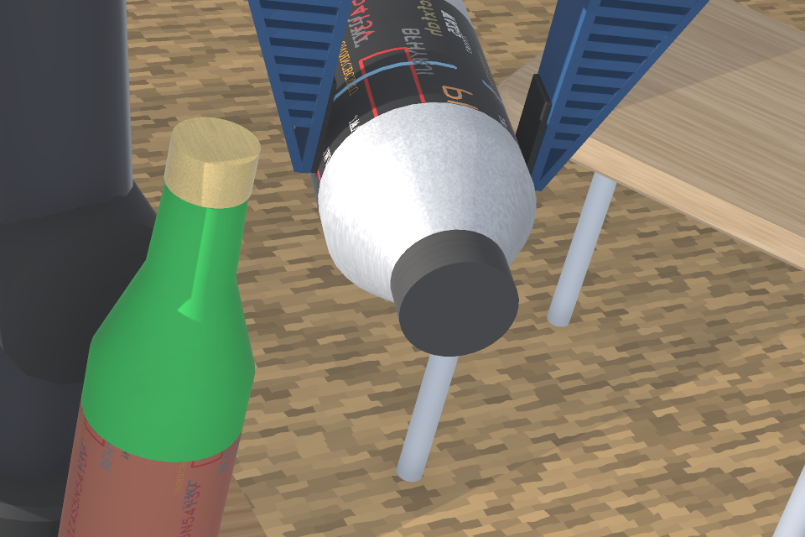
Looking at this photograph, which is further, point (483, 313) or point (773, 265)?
point (773, 265)

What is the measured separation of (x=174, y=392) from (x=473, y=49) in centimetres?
19.6

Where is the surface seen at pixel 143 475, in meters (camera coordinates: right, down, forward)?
(-0.092, 0.074, 0.674)

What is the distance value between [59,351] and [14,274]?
0.141 feet

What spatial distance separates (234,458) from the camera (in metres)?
0.698

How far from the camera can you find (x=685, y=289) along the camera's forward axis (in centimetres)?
240.6

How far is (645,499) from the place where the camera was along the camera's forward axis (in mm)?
2038

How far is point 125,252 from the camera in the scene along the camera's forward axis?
69.9cm

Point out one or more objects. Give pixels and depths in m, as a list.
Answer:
- bottle (171, 357): 0.653 m

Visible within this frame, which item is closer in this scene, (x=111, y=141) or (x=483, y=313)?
(x=483, y=313)

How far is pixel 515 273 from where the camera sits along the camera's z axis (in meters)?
2.347

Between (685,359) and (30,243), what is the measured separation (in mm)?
1663

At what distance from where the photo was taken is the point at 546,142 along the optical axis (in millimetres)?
504

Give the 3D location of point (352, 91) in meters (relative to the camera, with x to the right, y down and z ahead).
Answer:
(-0.013, -0.046, 0.498)

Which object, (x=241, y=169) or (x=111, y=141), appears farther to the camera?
(x=111, y=141)

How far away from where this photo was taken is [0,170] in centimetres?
68.2

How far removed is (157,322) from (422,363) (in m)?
1.504

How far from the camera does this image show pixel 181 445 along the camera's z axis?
2.190 feet
